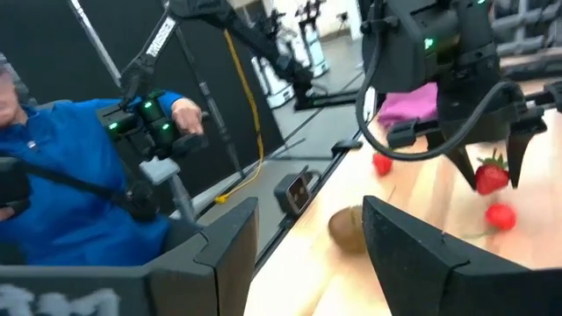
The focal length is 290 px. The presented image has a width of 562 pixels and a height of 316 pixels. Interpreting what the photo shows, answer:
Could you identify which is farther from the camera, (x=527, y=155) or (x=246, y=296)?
(x=527, y=155)

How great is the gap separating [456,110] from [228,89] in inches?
93.90

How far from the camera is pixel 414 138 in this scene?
0.32m

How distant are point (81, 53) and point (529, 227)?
226.4cm

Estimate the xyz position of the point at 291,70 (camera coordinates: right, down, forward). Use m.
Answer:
(0.029, -0.257, 0.819)

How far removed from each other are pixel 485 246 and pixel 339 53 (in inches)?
220.71

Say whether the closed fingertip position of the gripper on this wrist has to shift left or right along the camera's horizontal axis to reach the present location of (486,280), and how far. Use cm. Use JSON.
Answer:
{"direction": "right", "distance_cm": 2.5}

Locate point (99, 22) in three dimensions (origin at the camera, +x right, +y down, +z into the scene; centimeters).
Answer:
(-117.5, -88.8, 181.5)

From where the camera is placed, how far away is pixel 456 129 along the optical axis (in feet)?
0.82

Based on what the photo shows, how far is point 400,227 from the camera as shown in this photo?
76mm

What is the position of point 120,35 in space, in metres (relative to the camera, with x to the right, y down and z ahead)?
(-1.081, -0.835, 1.890)

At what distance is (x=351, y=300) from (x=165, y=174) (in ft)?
2.50

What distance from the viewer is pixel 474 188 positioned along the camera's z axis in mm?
331

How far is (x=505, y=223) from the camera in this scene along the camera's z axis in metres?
0.27

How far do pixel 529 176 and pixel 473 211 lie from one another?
0.288ft

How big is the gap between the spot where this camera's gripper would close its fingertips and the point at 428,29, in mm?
194

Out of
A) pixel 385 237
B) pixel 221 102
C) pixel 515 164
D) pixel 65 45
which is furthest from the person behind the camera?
pixel 221 102

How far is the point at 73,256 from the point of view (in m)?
0.63

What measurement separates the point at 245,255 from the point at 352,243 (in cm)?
25.0

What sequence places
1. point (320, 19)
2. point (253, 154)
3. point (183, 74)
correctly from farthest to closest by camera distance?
point (320, 19) > point (253, 154) > point (183, 74)

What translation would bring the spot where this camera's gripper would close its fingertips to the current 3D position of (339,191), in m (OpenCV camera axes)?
(0.078, 0.031, 0.329)

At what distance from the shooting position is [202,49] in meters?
2.30

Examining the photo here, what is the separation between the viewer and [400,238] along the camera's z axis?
0.08 metres

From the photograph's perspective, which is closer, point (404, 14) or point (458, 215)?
point (404, 14)

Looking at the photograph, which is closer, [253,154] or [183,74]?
[183,74]

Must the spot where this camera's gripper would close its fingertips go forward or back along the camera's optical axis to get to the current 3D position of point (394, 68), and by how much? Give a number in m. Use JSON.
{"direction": "forward", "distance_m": 0.125}

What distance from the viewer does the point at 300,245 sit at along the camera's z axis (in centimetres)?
36.3
